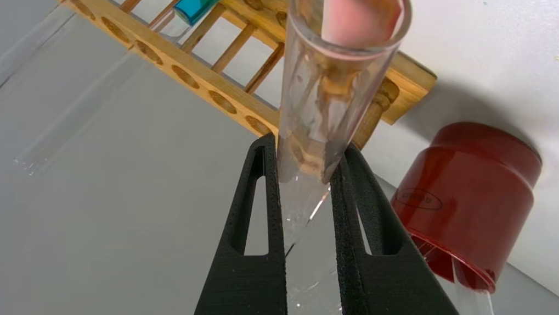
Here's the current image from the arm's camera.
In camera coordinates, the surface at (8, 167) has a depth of 41 centimeters.
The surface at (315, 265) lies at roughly 41 centimeters from the camera.
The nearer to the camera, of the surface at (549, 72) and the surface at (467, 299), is the surface at (549, 72).
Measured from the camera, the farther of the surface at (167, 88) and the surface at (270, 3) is the surface at (167, 88).
